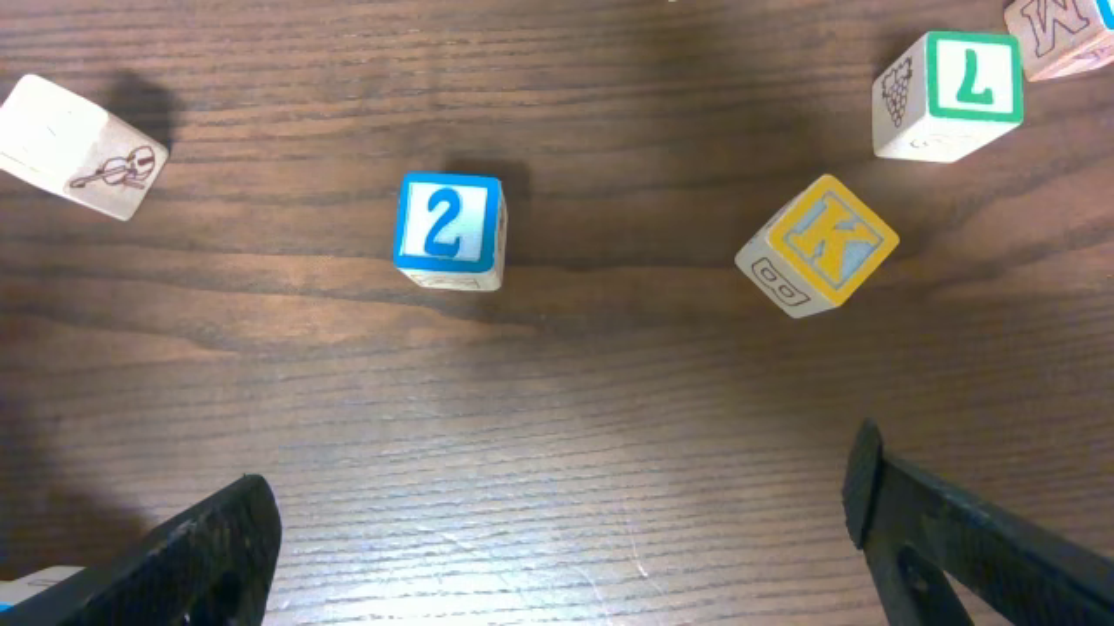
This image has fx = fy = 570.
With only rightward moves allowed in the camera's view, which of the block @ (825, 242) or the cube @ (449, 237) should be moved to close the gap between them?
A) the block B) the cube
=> B) the cube
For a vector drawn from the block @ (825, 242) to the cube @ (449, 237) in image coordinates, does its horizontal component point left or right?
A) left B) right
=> A) left
